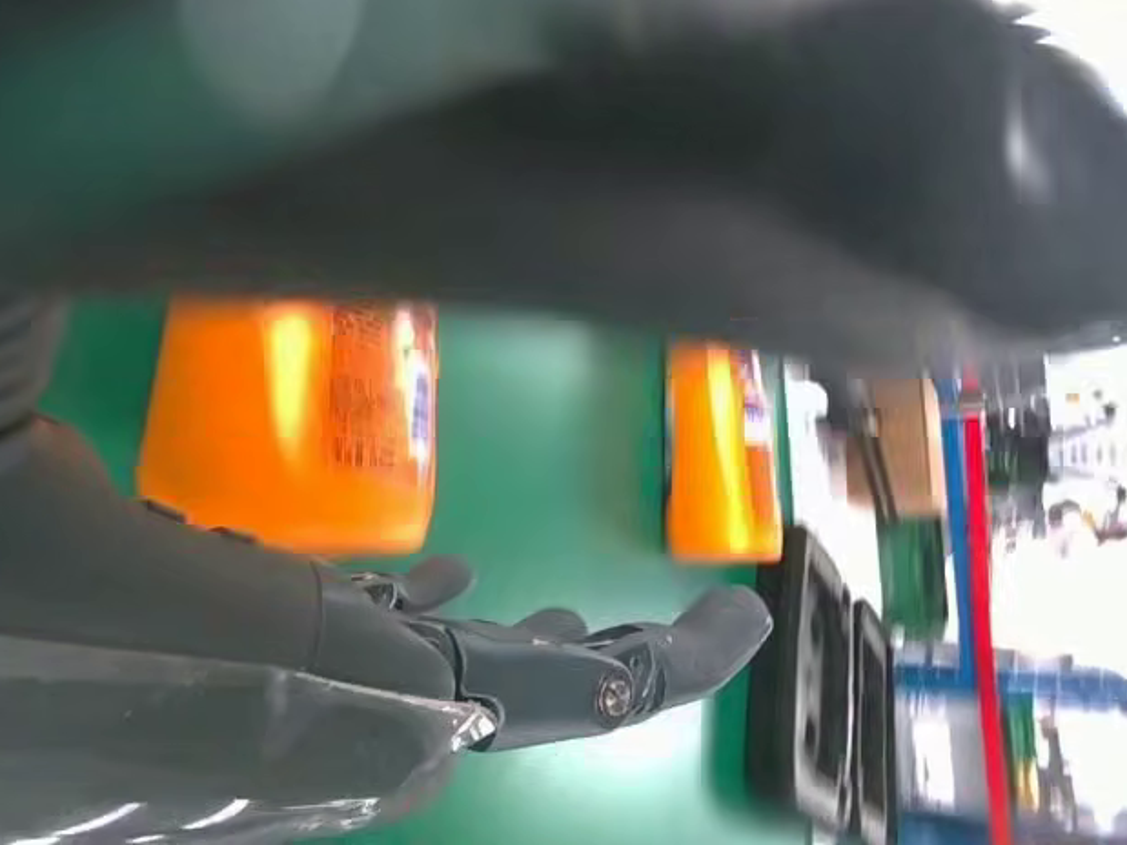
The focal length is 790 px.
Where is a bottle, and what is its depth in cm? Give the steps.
Pixel: (721, 494)
Edge pixels: (669, 452), (772, 452)
Span in the image = 772 - 669 = 103 px
True span: about 7.9 cm
Depth = focal length * true span / span in the image = 790 * 7.9 / 103 = 60.6 cm
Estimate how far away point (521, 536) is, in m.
0.432
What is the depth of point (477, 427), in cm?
40.1
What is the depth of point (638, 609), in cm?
54.8
